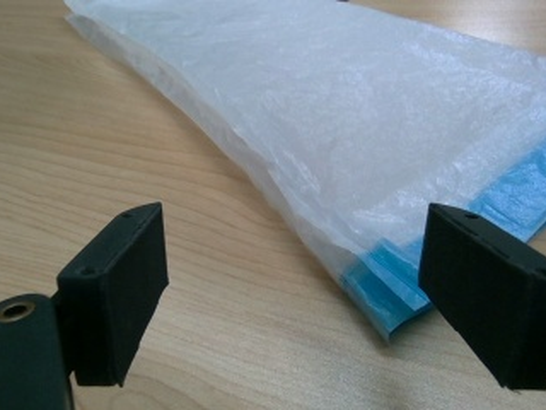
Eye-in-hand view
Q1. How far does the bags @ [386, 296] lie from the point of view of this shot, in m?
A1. About 0.131 meters.

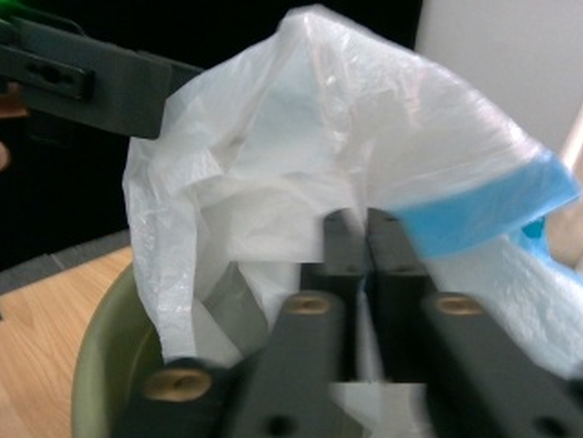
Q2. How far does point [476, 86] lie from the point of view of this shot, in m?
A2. About 1.661 meters.

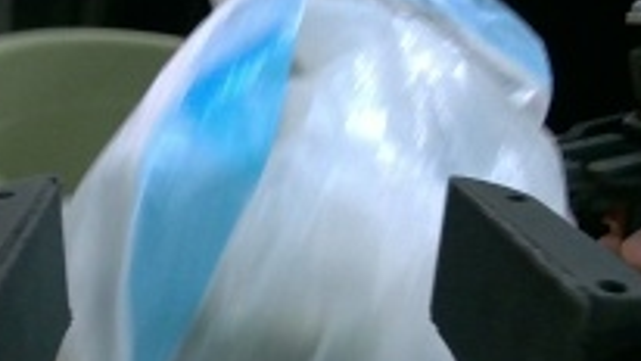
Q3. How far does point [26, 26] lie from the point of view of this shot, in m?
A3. About 1.782 meters.

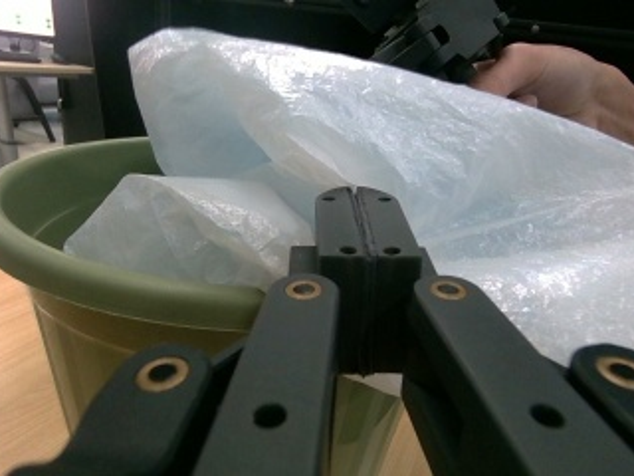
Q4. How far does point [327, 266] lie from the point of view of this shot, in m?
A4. About 0.090 meters.

